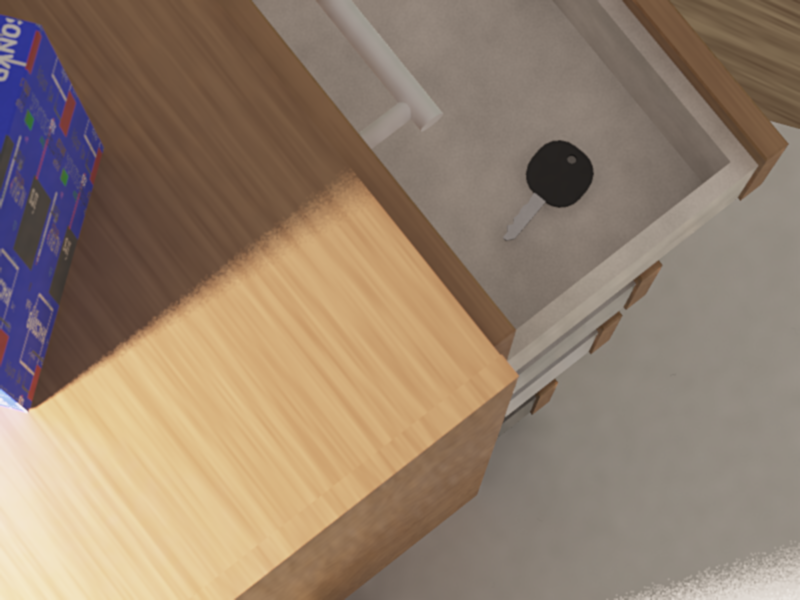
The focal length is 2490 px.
Q: Please tell me the depth of the key near (553,181) as seen from the camera. Report lengths in m.
A: 1.08
Q: From this vantage point, how far off is the point at (443,514) in m?
A: 1.30
Q: Where along the depth axis is the point at (298,47), counting from the camera in m?
A: 1.10
Q: camera to the point at (769,479) distance pls
Report lengths in m.
A: 1.35
Q: How far back from the lens is the point at (295,180) in m?
A: 0.90
Q: Give me the range from the camera to the point at (185,1). Report lengths in m.
A: 0.91
Q: What's the depth of the point at (115,161) in this frame in m?
A: 0.90
